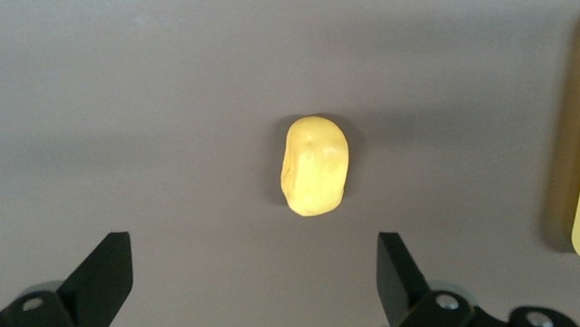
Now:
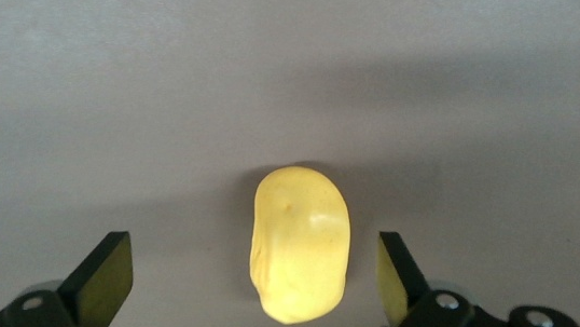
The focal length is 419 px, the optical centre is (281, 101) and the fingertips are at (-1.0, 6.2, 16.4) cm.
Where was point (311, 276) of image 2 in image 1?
[322, 185]
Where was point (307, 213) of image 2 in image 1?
[322, 146]
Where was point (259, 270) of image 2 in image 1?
[288, 181]
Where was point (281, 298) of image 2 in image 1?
[302, 198]
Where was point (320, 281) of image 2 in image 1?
[327, 189]
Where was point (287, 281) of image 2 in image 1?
[306, 188]
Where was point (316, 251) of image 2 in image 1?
[326, 171]
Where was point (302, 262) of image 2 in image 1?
[316, 177]
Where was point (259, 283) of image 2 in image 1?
[287, 189]
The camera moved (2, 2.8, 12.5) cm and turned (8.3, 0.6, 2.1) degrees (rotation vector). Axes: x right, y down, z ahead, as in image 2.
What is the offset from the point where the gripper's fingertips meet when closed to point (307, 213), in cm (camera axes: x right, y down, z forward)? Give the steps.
Match in image 1: (322, 146)
Lens distortion: small
With the camera's turn undone = (322, 146) rotated by (-8.3, -0.6, -2.1) degrees = (321, 207)
Parallax in x = 321 - 307 = 14 px
Pixels from centre = 321 - 281 = 40 px
Depth = (focal length * move right - pixels from centre * move ahead) / parallax = (419 * 2 - 40 * 12.5) / 14 = (838 - 500) / 14 = 338 / 14 = 24.1 cm
Right of the camera = (x - centre x) * depth / focal length = (307 - 281) * 24.1 / 419 = 1.5 cm
Down from the camera = (y - centre y) * depth / focal length = (213 - 101) * 24.1 / 419 = 6.4 cm
From the fingertips = (right, down, depth) - fingertips = (1.5, 6.4, 24.1) - (-1.0, 6.2, 16.4) = (2.5, 0.2, 7.7) cm
Between the fingers? no
